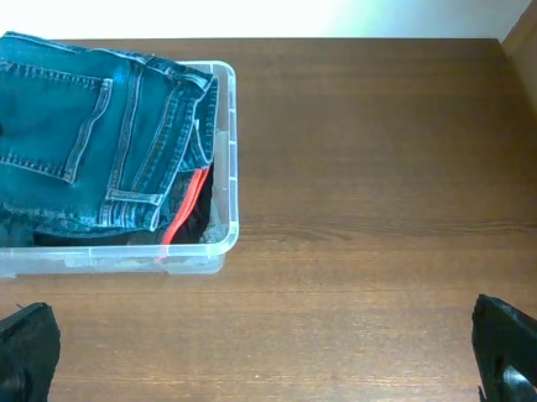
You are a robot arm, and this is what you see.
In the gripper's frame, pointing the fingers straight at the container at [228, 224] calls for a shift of 2 centimetres to the left and 16 centimetres down.
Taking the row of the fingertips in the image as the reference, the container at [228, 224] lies above it.
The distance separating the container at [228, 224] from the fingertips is 35 centimetres.
